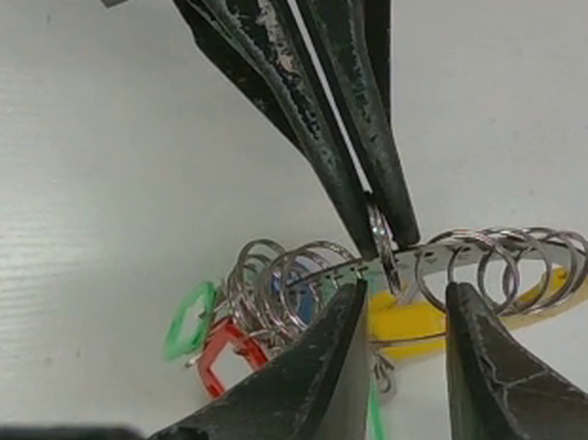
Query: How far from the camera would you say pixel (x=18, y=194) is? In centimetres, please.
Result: About 31.0 cm.
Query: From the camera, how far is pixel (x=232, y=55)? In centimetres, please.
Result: That's 17.7 cm.
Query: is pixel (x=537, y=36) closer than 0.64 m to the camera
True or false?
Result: True
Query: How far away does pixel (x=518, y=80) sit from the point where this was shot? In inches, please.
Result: Somewhere near 15.1 in.
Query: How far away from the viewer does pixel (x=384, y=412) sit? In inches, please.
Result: Depth: 12.1 in.
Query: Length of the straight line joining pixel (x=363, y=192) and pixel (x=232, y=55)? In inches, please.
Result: The distance is about 2.1 in.
